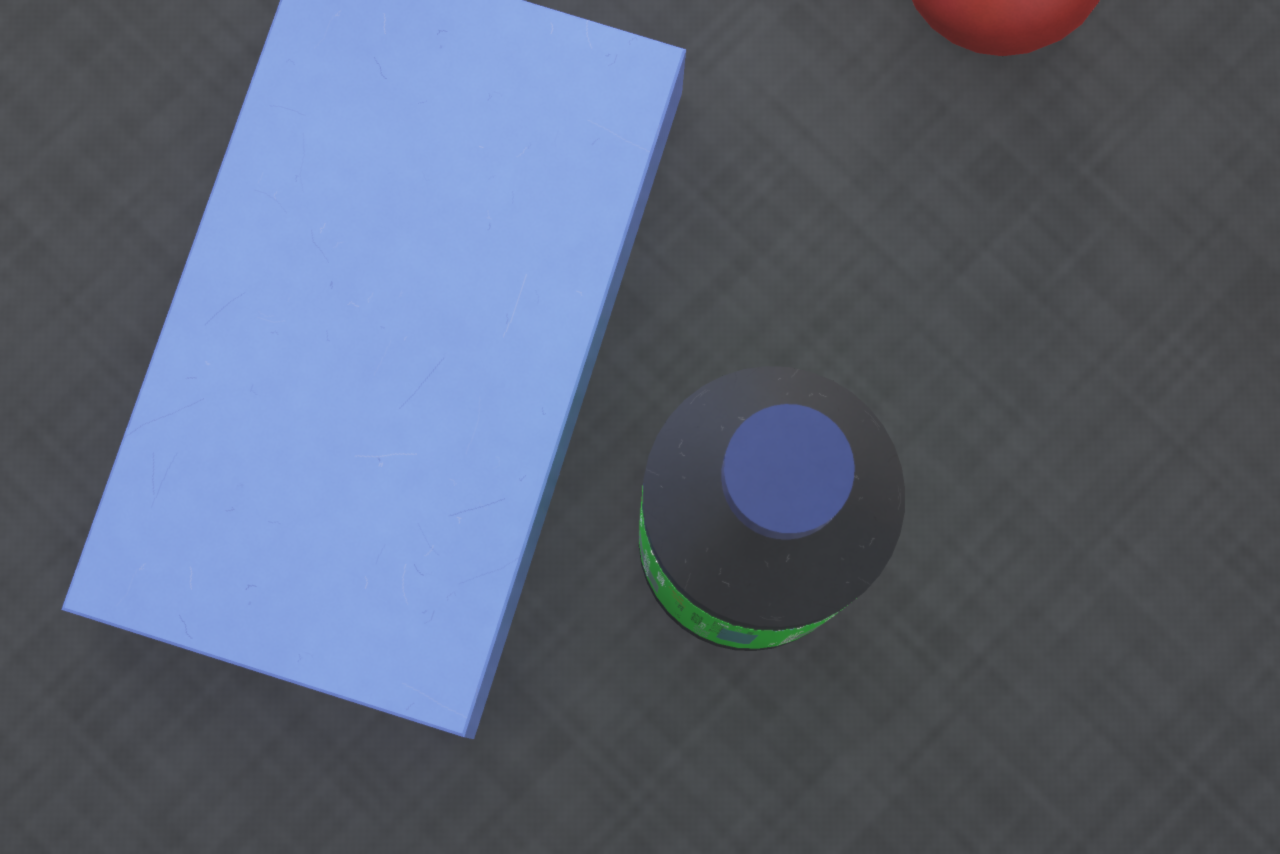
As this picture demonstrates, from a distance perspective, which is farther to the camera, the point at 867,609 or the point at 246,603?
the point at 867,609

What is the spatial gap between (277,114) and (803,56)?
167 mm

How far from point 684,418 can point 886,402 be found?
0.433ft

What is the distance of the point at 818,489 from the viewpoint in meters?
0.47

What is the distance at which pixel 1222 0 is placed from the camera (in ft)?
2.14

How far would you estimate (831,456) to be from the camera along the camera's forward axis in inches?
18.57

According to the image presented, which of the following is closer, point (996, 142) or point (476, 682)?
point (476, 682)

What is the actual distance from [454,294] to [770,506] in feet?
0.52

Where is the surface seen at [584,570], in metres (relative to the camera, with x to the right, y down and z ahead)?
(-0.017, 0.043, 0.620)

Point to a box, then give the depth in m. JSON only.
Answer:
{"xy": [382, 347], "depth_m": 0.589}

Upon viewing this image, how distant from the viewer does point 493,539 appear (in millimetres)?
580

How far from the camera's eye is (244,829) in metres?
0.61

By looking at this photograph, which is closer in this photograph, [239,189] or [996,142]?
[239,189]

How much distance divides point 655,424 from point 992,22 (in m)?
0.16

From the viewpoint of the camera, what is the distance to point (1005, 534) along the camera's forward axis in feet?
2.04

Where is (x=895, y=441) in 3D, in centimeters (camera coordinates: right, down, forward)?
(7.8, 0.4, 62.8)

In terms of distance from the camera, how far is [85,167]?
0.64 metres

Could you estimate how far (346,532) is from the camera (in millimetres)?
580
